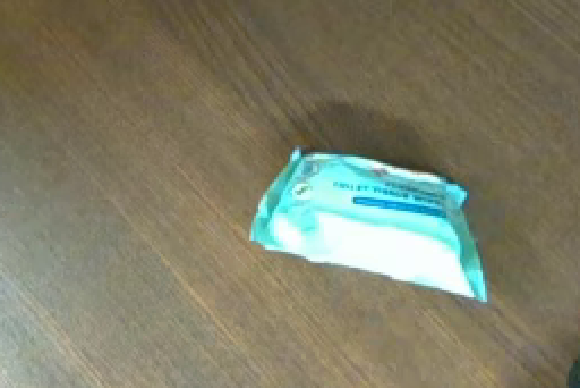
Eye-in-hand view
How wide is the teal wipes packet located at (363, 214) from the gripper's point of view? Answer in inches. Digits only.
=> 2.3
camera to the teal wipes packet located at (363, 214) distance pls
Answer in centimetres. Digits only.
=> 39.1
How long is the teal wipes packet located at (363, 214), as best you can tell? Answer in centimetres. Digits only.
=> 11.3
